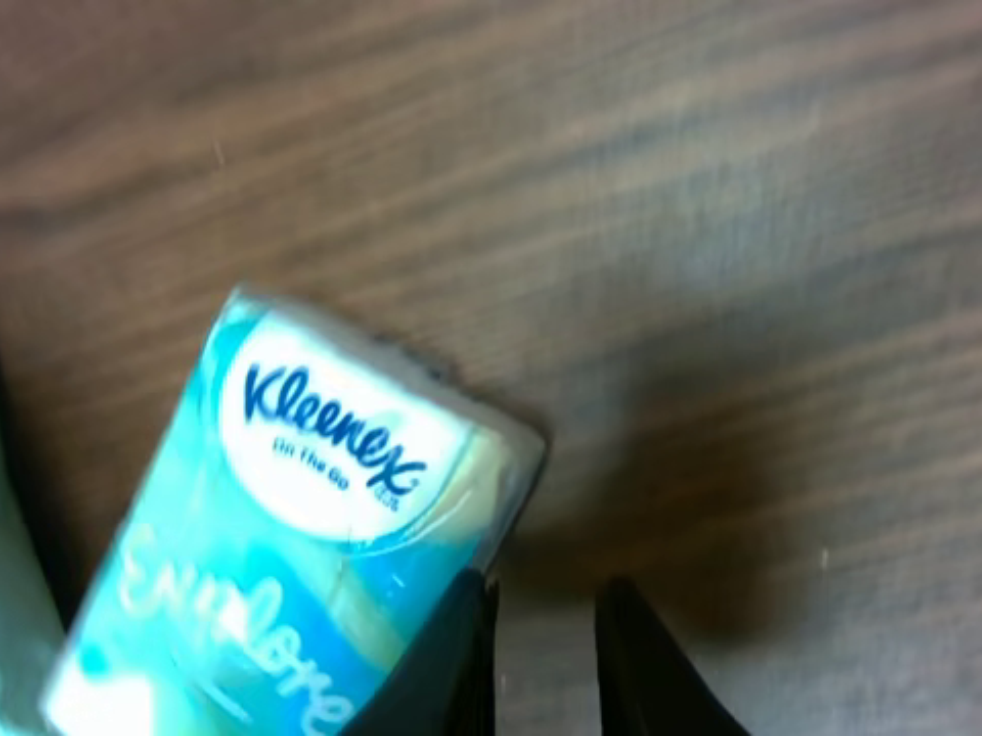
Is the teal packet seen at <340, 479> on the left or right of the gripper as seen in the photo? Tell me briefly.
Easy: left.

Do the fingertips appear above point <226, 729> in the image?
Yes.

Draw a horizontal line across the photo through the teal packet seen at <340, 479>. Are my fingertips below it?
Yes.

